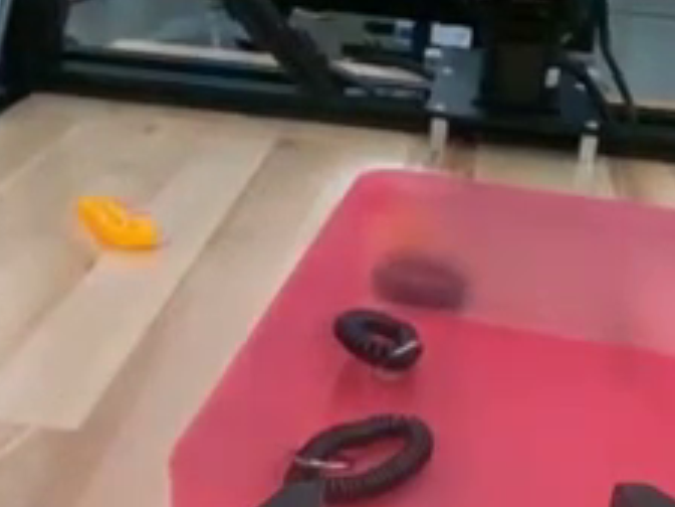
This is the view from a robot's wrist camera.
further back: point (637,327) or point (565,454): point (637,327)
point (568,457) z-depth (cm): 37.1
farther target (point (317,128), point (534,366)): point (317,128)
